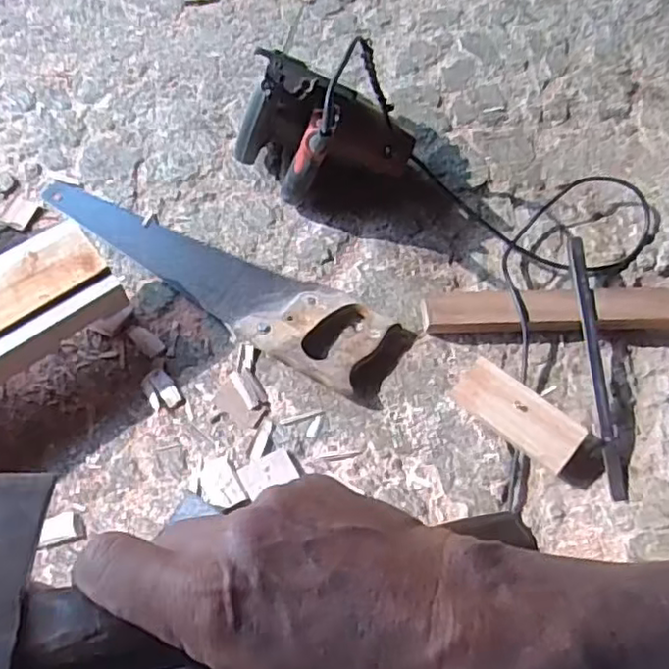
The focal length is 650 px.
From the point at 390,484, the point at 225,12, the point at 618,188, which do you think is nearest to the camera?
the point at 390,484

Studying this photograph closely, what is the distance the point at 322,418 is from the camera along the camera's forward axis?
2.526 ft

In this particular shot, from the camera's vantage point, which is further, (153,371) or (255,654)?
(153,371)

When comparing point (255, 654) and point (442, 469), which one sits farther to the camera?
point (442, 469)

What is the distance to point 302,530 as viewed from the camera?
0.771 ft

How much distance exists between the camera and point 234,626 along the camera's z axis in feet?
0.699

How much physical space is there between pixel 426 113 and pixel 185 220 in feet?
1.272

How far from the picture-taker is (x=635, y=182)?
91.9 centimetres

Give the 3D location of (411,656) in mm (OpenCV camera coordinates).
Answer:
(25, 106, 215)

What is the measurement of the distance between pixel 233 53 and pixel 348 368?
0.571 m

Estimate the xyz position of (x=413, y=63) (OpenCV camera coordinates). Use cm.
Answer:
(12.2, -42.0, 101.2)

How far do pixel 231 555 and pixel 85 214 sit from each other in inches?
30.72

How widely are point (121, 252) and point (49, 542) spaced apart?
14.66 inches

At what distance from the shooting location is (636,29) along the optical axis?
3.448 ft

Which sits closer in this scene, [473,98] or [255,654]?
[255,654]

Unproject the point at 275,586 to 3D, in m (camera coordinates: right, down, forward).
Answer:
(-0.020, 0.085, 0.220)

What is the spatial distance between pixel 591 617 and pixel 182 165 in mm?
833

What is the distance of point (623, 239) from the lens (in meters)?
0.877

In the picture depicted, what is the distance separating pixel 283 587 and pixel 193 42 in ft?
3.273

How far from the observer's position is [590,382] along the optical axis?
0.775 meters

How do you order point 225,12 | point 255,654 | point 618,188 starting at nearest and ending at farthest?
point 255,654 → point 618,188 → point 225,12

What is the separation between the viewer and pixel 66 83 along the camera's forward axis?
3.264 ft

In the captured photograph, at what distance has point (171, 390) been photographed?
0.774 metres
